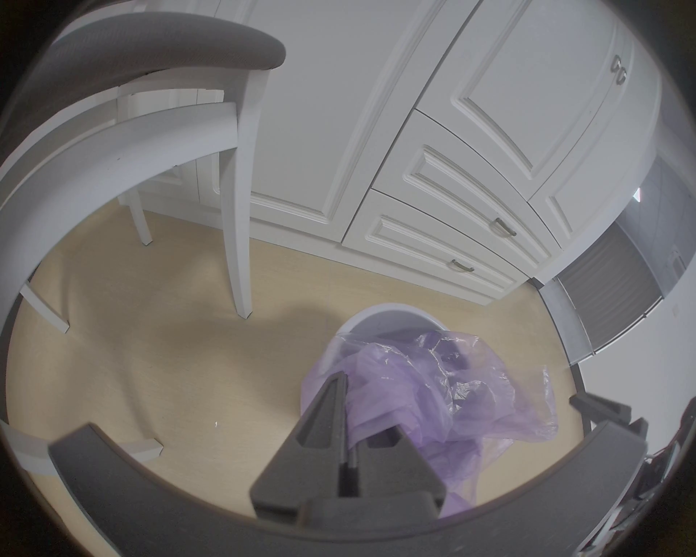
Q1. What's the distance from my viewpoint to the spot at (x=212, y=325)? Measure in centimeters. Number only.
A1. 34

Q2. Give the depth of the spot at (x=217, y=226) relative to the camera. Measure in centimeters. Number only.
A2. 47

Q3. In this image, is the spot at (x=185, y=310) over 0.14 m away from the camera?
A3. Yes

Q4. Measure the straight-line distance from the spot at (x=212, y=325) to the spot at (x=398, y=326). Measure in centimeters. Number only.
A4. 37

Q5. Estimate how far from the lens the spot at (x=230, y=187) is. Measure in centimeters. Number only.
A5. 16

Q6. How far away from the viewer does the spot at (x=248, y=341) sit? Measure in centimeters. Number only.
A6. 35

